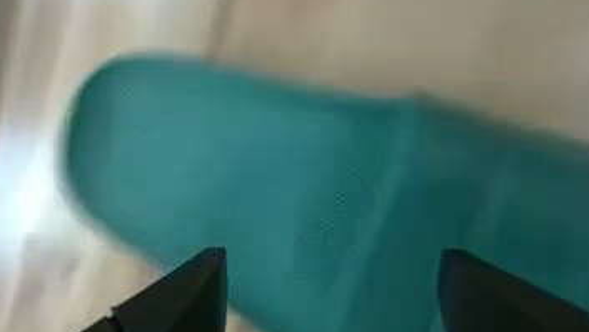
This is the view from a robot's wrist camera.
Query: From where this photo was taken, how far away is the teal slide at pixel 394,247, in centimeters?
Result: 14.1 centimeters
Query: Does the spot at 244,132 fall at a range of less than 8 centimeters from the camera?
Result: No
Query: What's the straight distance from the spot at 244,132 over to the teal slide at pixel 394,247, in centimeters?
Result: 6.7 centimeters
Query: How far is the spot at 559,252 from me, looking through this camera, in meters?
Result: 0.132 meters
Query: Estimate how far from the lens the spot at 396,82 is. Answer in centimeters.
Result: 19.9 centimeters
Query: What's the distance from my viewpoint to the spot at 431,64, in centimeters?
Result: 19.5 centimeters
